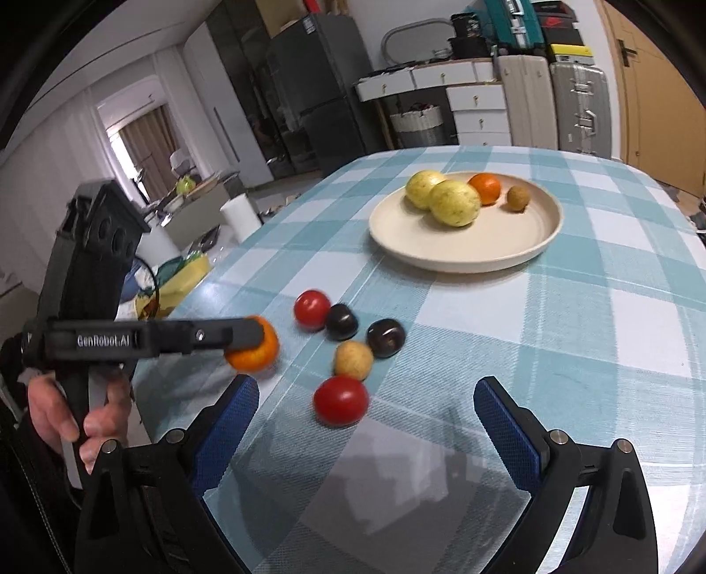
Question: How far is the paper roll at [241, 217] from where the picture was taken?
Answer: Maybe 61.4 cm.

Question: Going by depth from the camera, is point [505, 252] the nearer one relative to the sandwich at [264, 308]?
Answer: No sandwich in view, so I can't say.

